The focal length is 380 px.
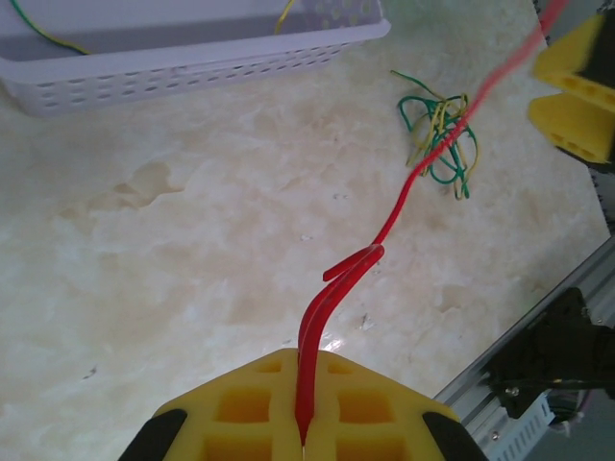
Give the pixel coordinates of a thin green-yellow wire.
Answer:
(39, 32)

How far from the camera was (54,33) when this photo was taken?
24.5 centimetres

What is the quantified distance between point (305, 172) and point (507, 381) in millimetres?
311

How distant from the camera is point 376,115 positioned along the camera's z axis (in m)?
0.371

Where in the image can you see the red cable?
[404, 197]

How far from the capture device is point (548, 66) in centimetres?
22.2

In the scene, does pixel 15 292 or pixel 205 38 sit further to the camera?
pixel 205 38

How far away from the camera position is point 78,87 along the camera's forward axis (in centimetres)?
21.2

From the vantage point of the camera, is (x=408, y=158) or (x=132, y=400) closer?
(x=132, y=400)

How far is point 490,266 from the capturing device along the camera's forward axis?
42.7 centimetres

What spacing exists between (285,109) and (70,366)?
0.812 feet

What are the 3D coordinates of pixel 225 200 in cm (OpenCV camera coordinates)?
(-5.8, -2.6, 29.0)

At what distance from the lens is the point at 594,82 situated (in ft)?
0.656

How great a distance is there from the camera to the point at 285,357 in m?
0.086

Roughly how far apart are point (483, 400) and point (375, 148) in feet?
0.951

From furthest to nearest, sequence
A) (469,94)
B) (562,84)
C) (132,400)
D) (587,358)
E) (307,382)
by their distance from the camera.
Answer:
1. (469,94)
2. (587,358)
3. (132,400)
4. (562,84)
5. (307,382)

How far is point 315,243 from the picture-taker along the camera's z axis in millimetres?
323

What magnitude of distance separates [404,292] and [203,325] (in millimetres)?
192

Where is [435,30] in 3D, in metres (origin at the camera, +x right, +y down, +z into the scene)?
(0.154, -0.233, 0.428)
